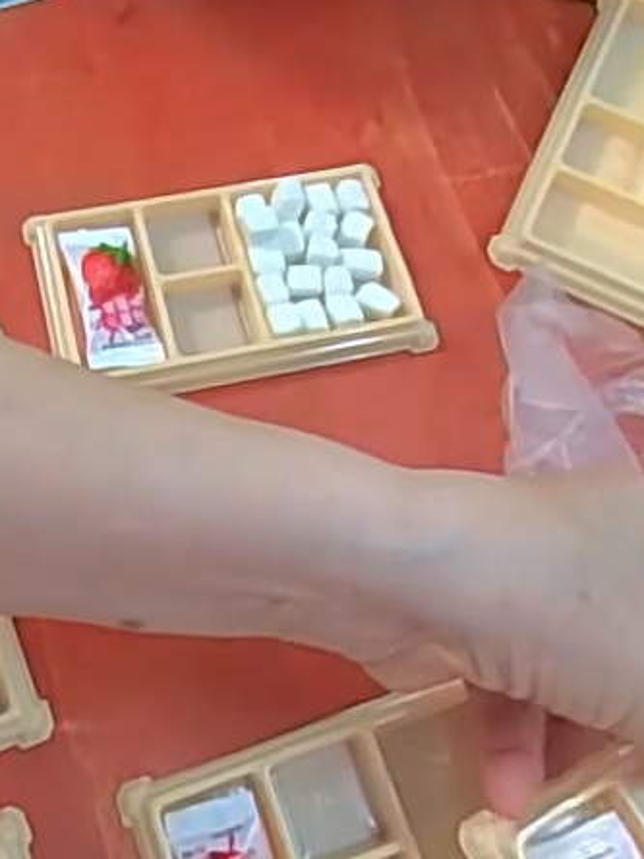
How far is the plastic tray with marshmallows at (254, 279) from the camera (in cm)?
41.6
